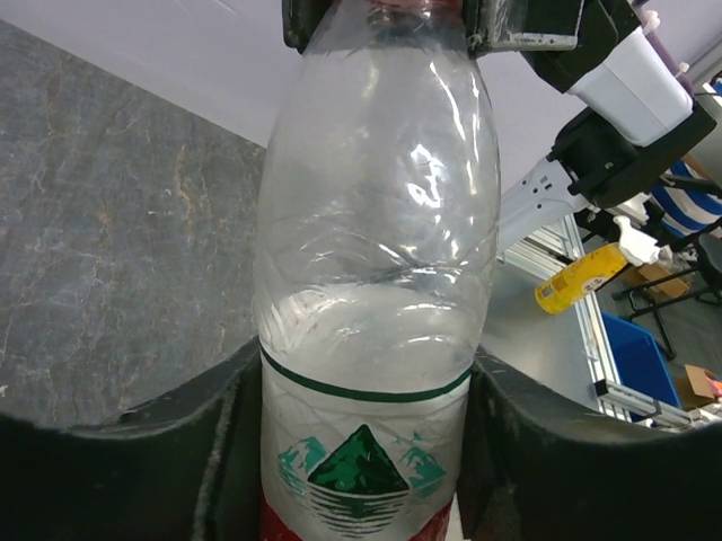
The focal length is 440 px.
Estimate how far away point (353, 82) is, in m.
0.084
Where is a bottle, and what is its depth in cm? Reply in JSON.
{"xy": [379, 197], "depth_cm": 8.3}
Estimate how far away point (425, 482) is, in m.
0.093
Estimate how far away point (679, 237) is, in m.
1.573
